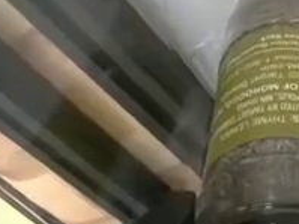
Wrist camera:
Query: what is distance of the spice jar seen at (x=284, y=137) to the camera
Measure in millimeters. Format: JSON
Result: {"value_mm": 108}
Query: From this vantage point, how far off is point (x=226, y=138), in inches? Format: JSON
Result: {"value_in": 5}
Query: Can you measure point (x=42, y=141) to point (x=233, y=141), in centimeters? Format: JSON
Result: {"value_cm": 13}
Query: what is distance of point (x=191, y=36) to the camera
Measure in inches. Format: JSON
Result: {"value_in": 7}
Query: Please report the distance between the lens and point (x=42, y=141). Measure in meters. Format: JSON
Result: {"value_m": 0.23}
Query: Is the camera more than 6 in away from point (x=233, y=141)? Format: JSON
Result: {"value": false}
